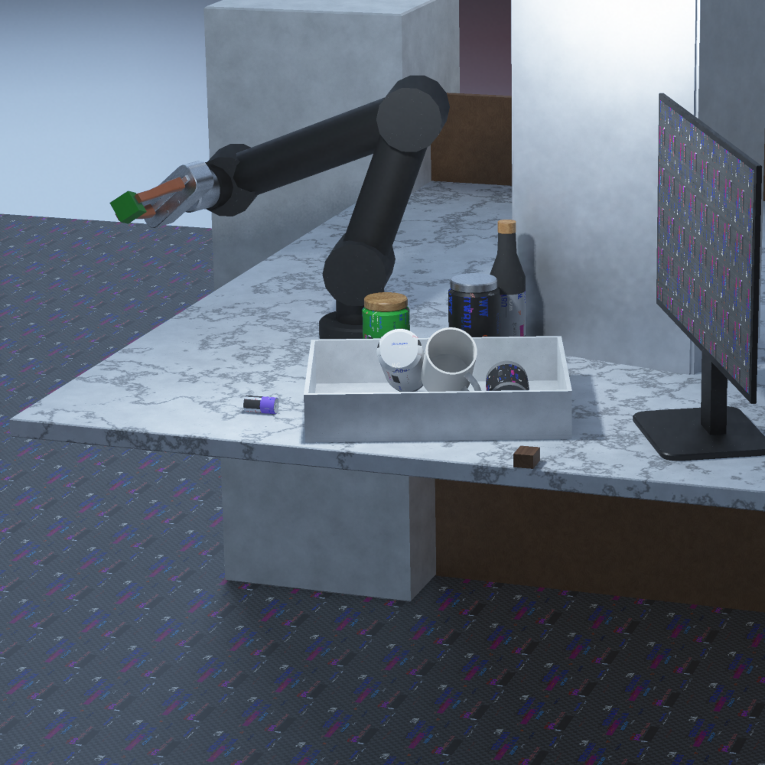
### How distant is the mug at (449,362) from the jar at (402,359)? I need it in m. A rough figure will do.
0.1 m.

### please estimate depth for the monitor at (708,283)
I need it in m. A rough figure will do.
3.9 m.

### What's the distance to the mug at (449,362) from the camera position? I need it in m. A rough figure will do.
4.1 m.

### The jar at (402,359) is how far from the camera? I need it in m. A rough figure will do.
4.0 m.

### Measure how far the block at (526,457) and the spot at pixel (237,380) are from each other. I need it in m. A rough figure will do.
0.6 m.

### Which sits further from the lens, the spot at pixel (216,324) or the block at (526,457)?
The spot at pixel (216,324).

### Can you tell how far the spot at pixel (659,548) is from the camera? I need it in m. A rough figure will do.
5.8 m.

